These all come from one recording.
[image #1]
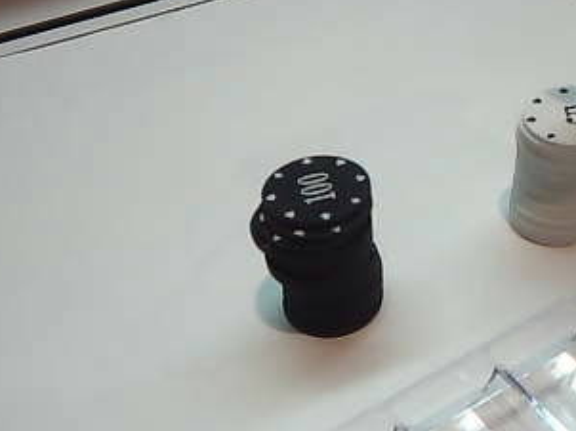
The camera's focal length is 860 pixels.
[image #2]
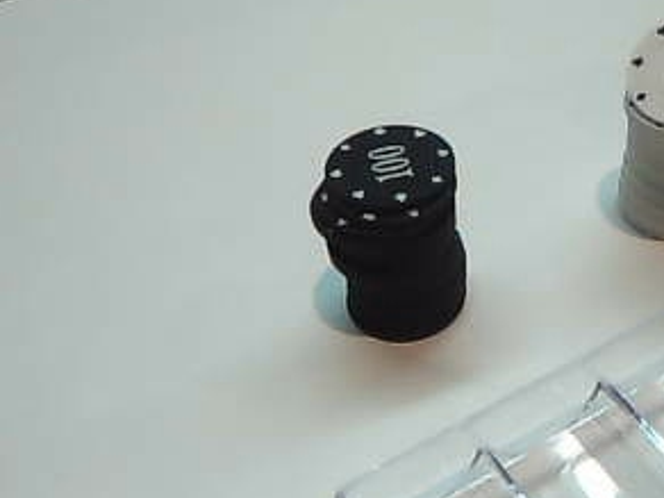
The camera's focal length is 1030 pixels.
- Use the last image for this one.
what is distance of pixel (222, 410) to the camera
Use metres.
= 0.311
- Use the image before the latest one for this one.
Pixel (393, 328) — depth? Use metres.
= 0.316
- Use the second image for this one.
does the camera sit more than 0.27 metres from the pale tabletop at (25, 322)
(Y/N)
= Y
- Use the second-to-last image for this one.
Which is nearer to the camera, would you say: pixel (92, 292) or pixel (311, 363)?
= pixel (311, 363)
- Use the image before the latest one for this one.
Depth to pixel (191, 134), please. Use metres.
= 0.431
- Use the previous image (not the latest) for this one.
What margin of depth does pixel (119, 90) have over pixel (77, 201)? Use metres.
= 0.068
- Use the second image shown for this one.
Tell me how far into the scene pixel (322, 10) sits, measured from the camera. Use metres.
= 0.471
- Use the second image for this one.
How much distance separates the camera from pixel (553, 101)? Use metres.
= 0.398
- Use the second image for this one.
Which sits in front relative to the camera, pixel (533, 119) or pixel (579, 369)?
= pixel (579, 369)
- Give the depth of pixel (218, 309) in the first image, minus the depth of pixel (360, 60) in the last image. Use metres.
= -0.101
